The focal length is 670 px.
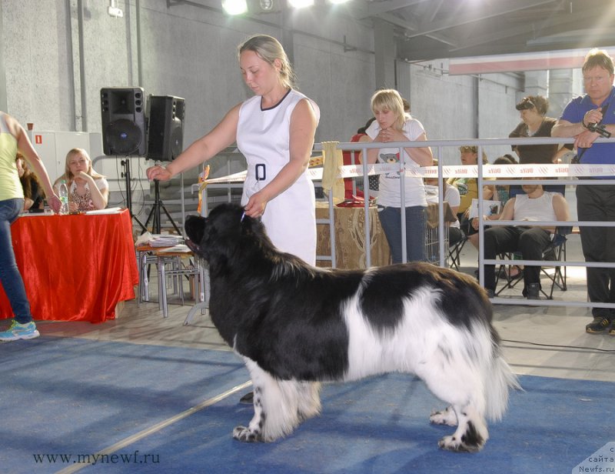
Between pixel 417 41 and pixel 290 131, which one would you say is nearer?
pixel 290 131

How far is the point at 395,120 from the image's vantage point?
5.00 meters

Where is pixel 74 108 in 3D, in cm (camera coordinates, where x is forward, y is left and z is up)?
(935, 325, 179)

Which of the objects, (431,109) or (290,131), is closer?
(290,131)

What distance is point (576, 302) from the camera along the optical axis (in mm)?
4445

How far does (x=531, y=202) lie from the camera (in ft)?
19.9

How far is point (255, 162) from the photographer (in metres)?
3.24

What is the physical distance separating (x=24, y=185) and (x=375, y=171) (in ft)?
12.8

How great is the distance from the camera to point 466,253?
9.60 meters

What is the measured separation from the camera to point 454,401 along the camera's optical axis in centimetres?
267

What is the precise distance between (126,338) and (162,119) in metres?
3.77

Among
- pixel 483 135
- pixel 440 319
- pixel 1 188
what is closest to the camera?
pixel 440 319

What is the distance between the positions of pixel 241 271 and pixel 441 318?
85 centimetres

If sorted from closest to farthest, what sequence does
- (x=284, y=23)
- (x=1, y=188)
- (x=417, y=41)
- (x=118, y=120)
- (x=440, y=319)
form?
1. (x=440, y=319)
2. (x=1, y=188)
3. (x=118, y=120)
4. (x=284, y=23)
5. (x=417, y=41)

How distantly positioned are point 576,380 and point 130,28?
340 inches

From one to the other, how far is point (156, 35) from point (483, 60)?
919 centimetres

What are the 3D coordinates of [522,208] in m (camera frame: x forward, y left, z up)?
(6.12, -1.96, 0.26)

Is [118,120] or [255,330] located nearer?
[255,330]

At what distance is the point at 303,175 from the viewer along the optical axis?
10.8 feet

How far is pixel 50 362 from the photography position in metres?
4.39

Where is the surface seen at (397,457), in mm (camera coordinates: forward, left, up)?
(2742, -366, -899)

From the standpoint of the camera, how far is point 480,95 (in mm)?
23797

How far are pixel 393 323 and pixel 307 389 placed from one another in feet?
2.13
